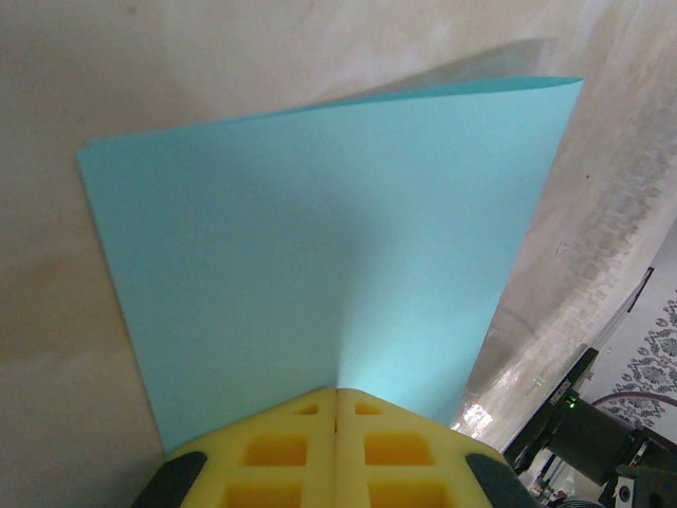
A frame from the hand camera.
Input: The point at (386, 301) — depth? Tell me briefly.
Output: The camera is 3.5 inches from the point at (386, 301).
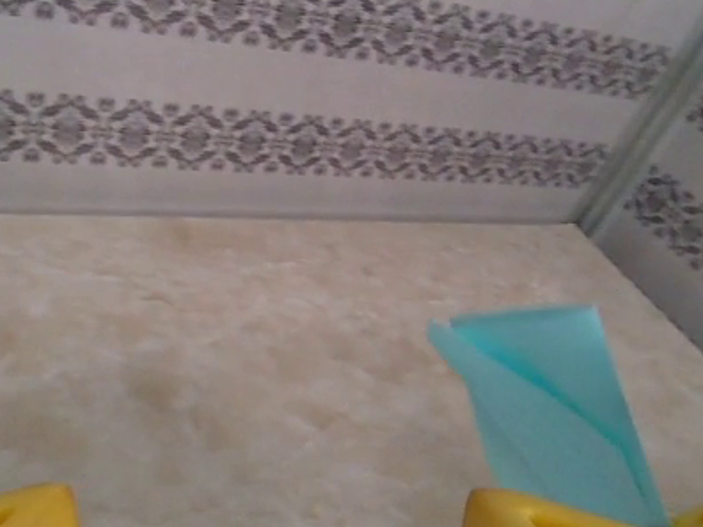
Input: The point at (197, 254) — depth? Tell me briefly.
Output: The camera is 25.2 inches from the point at (197, 254).
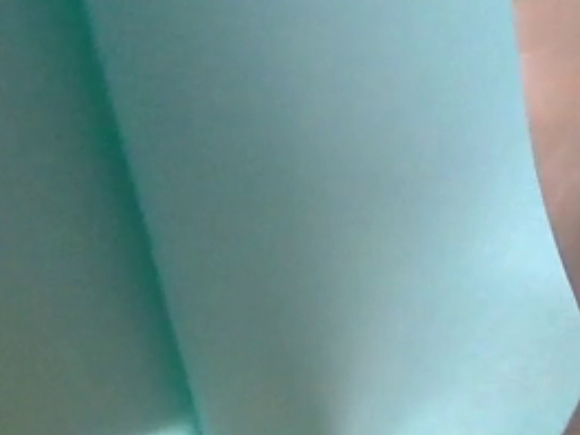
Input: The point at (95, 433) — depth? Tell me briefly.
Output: The camera is 3.5 inches from the point at (95, 433).
